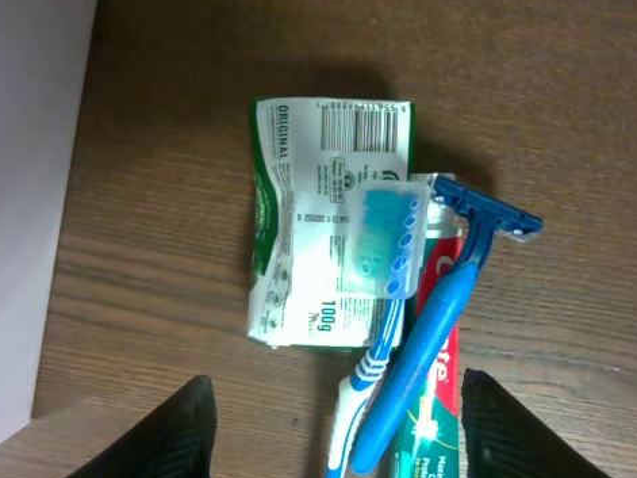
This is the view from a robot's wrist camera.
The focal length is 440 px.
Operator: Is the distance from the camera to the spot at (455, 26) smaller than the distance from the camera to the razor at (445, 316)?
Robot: nope
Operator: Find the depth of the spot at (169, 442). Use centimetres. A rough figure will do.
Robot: The depth is 7 centimetres.
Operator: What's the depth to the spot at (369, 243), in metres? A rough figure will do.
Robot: Its depth is about 0.14 metres.
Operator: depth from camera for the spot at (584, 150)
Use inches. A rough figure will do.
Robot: That's 7 inches.
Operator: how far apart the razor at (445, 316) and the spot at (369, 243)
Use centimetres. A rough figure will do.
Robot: That's roughly 4 centimetres.
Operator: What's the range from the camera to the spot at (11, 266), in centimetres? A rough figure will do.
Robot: I'd say 16 centimetres.
